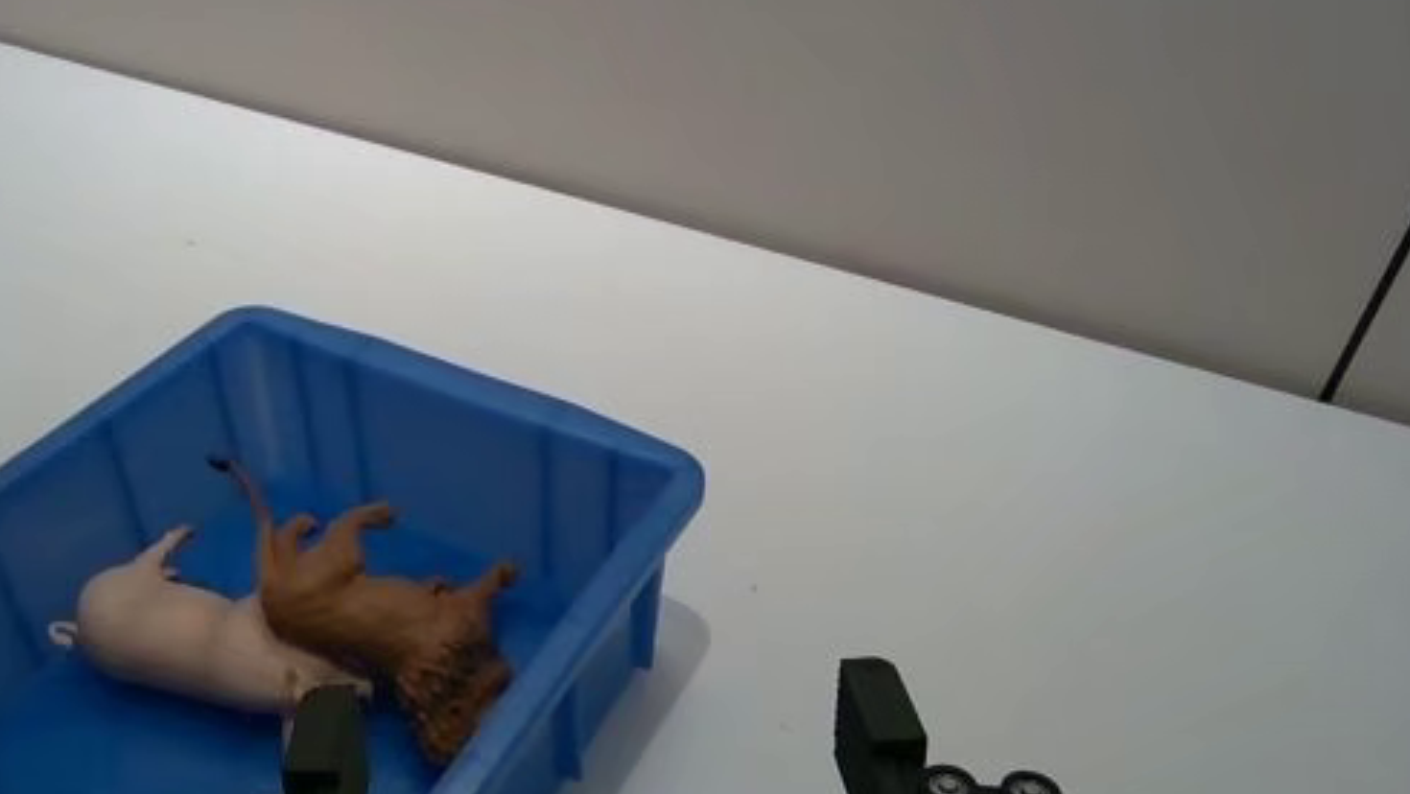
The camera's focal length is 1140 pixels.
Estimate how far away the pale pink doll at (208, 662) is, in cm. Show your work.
True size ≈ 6.7 cm
Opposite edges: (103, 571), (266, 713)
Size in pixels = √((266 − 103)² + (713 − 571)²) = 216 px
Distance from the camera = focal length × true size ÷ size in pixels = 1140 × 6.7 ÷ 216 = 35.4 cm
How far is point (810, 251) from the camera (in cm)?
56.3
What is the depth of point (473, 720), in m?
0.31
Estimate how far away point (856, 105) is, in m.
0.51
